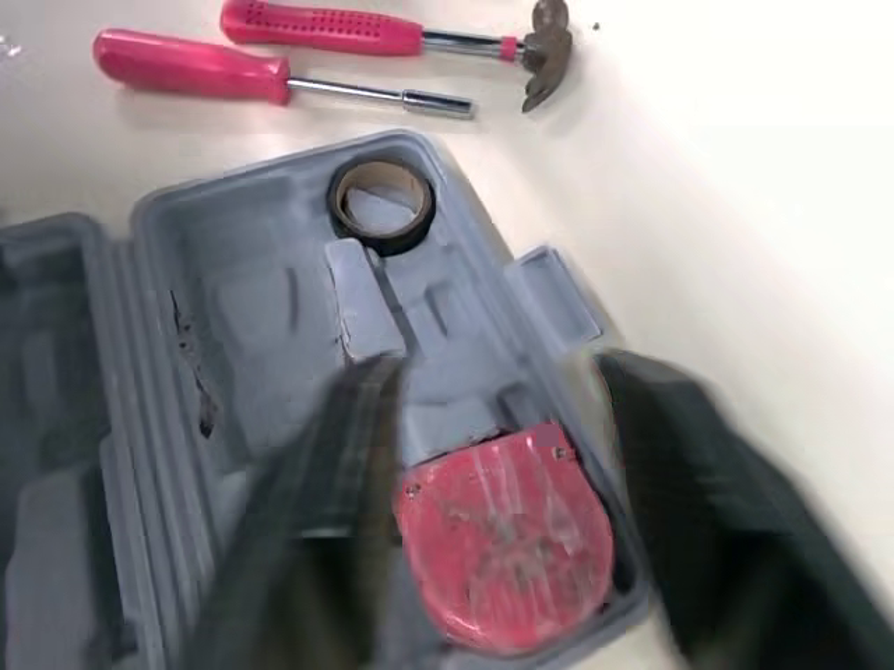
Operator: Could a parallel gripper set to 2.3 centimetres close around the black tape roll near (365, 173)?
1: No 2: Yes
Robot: 1
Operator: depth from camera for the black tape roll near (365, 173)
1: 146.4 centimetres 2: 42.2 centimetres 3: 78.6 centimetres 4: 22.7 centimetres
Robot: 4
